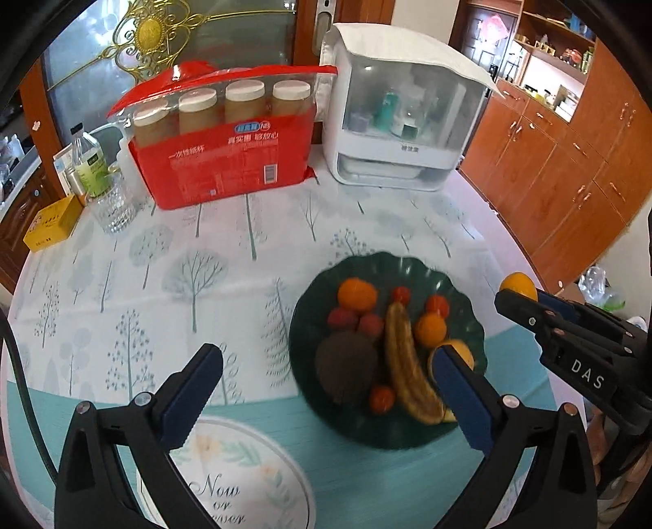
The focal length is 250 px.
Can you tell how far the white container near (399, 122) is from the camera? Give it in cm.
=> 34.4 cm.
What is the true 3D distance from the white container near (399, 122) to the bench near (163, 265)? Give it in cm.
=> 43.1 cm.
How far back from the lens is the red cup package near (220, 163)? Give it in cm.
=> 32.8 cm.
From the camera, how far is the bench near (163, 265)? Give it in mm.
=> 311 mm.
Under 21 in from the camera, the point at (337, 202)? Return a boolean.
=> True
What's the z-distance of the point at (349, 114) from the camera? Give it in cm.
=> 32.5 cm.
